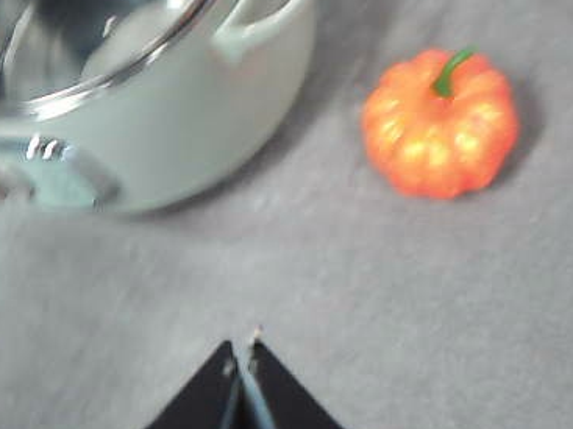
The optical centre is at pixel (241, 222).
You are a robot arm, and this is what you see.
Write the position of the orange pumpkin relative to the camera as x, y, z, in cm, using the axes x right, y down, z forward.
(10.2, -5.3, 36.4)
